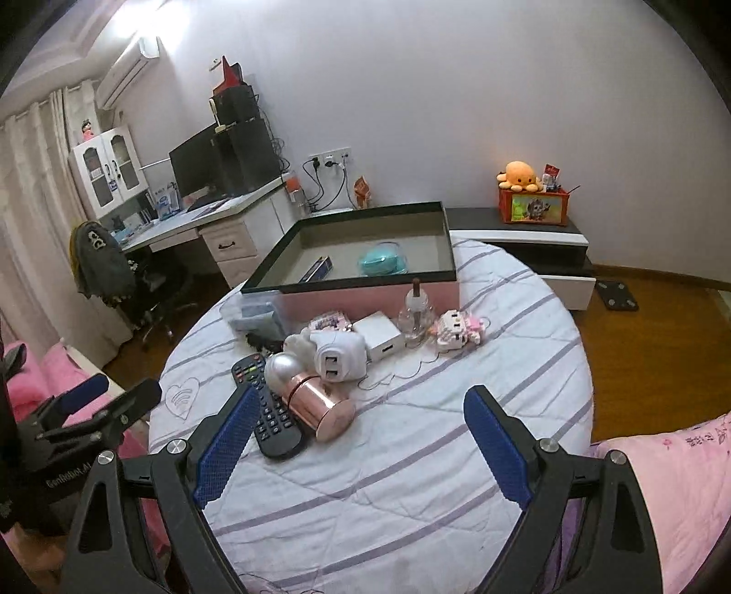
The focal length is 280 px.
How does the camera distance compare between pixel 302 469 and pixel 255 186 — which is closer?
pixel 302 469

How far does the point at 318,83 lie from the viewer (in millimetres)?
1062

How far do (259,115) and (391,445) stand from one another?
62.58 inches

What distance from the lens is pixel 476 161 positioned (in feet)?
3.789

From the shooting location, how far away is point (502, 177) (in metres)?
1.044

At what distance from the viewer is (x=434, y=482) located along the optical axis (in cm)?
17.8

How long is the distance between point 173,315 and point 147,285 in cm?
55.3

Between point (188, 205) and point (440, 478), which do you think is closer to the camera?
point (440, 478)

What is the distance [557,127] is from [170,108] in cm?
238.8

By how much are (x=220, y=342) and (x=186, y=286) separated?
6.281 feet

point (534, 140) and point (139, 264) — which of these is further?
point (139, 264)

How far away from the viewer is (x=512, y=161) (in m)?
1.085

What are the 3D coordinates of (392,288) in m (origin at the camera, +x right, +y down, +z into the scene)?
(0.035, -0.028, 0.310)

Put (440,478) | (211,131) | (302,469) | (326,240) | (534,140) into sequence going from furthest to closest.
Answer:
1. (211,131)
2. (534,140)
3. (326,240)
4. (302,469)
5. (440,478)

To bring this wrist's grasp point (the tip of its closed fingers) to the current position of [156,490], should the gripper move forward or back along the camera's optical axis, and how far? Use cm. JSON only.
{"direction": "back", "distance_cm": 8.1}

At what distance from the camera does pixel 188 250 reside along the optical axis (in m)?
2.110

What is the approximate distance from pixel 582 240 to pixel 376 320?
3.745ft

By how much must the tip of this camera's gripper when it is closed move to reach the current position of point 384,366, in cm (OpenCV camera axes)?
(2.3, 1.7, 15.4)

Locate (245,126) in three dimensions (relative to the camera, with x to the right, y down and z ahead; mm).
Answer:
(-565, -917, 1076)

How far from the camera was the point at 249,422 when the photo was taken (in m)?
0.100

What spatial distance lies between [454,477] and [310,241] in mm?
482

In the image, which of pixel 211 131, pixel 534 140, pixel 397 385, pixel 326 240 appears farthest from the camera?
pixel 211 131

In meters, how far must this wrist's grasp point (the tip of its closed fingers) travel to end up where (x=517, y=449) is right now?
0.077

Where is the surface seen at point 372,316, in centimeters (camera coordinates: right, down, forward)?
(1.3, 0.4, 31.9)

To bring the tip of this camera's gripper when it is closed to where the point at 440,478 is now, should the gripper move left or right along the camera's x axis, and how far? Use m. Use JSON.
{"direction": "right", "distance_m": 0.059}

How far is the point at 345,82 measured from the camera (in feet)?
3.401

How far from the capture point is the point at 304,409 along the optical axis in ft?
0.744
